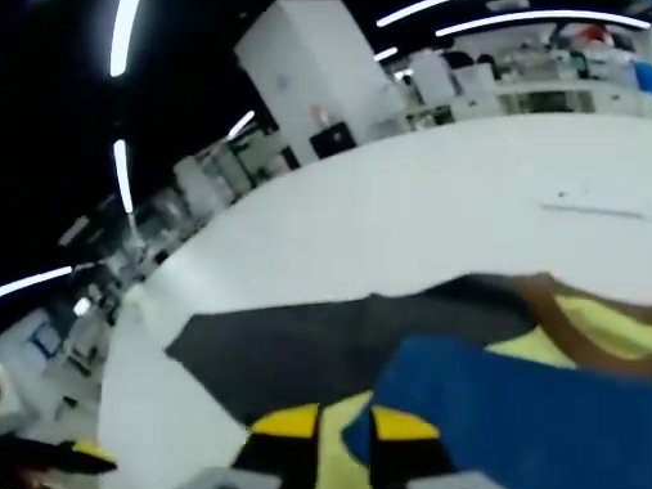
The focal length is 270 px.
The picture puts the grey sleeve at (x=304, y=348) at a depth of 21.0 cm.
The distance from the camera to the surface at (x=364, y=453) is 10.9 cm.
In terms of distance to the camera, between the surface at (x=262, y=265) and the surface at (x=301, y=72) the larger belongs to the surface at (x=301, y=72).
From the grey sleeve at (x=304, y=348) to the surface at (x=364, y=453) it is 11.0 cm.
